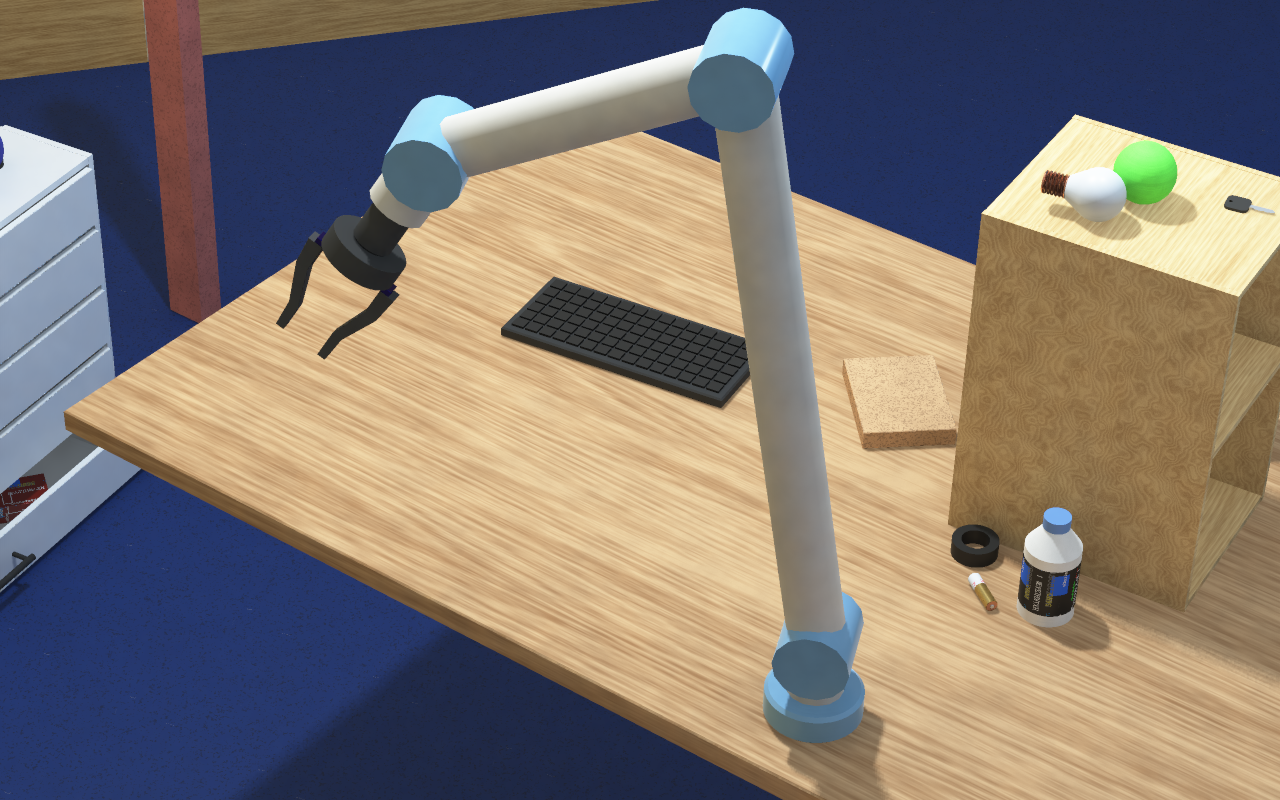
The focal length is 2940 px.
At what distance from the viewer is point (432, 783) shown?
166.22 inches

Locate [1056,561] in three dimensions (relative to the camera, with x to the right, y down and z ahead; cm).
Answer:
(44.2, 17.1, 312.2)

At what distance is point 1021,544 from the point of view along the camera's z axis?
327.2cm

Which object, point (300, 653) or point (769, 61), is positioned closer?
point (769, 61)

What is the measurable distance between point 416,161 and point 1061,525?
819mm

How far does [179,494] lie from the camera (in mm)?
4745

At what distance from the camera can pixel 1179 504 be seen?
3127mm

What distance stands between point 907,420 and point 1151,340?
0.458 metres

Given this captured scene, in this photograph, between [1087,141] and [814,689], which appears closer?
[814,689]

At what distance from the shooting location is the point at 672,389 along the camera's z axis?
350.0 centimetres

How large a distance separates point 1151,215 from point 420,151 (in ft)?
2.627

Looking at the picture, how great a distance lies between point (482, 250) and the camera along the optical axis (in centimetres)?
374.2

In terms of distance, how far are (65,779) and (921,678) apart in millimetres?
1594

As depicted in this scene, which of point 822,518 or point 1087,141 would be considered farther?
point 1087,141

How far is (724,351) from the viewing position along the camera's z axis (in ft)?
11.633

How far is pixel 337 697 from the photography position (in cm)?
436.4

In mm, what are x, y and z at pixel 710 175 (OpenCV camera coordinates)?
(93, -297, 3899)
